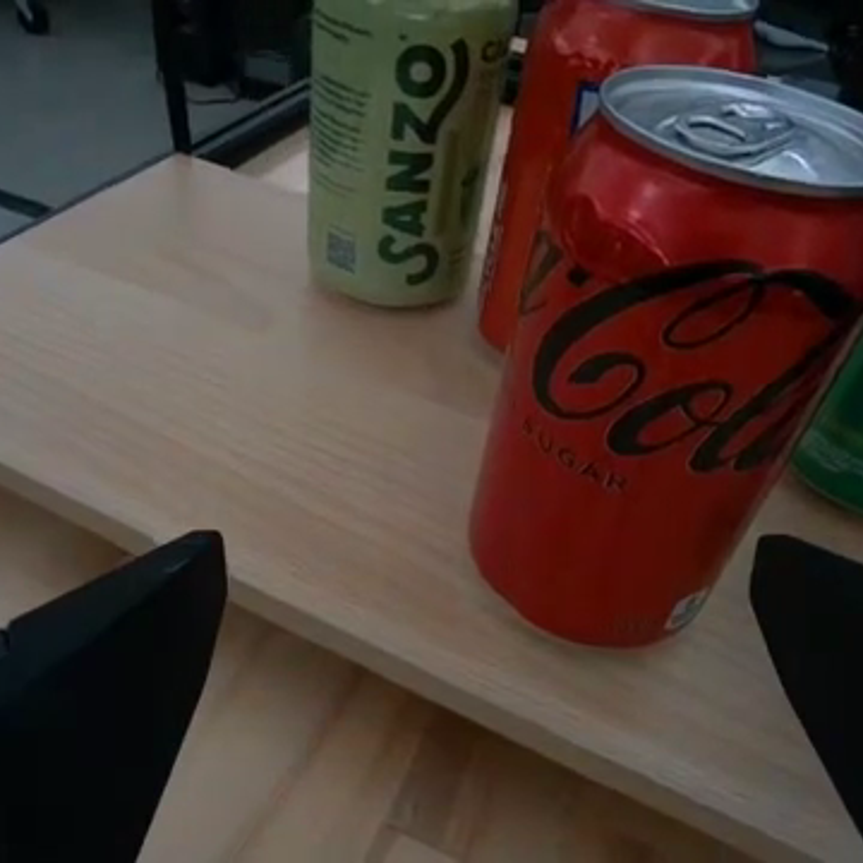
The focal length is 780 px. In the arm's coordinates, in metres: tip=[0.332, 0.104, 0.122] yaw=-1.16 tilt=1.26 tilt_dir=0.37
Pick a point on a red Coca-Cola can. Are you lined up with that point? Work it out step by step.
Red Coca-Cola can: pixel (686, 360)
Spot straight below the gripper: (429, 843)
Gap right in the image ≈ 0.033 m
Gap up in the image ≈ 0.038 m
Image right, in the arm's axes = (cos(yaw), sin(yaw)) = (cos(-1.16), sin(-1.16)) = (0.399, -0.917)
Image up, in the arm's axes = (-sin(yaw), cos(yaw)) = (0.917, 0.399)
Move = gap right * image right + gap up * image up = 0.033 * (0.399, -0.917) + 0.038 * (0.917, 0.399) = (0.048, -0.015) m
New position = tip + move = (0.332, 0.104) + (0.048, -0.015) = (0.380, 0.089) m
Distance to move = sqrt(0.048^2 + (-0.015)^2) = 0.050 m
Lined up (within 0.02 m)? 0.050 >= 0.02, so no
